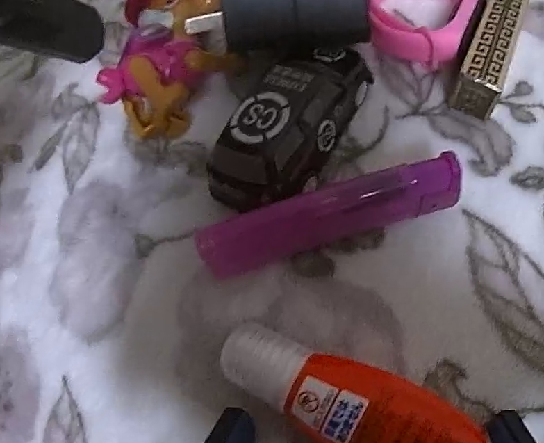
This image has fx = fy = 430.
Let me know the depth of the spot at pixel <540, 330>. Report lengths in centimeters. 10.7
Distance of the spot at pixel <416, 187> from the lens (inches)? 4.7
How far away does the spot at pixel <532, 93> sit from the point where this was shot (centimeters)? 14.1
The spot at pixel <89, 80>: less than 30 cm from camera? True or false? true
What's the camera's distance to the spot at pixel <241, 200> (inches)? 5.3
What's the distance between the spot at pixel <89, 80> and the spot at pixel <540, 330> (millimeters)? 224
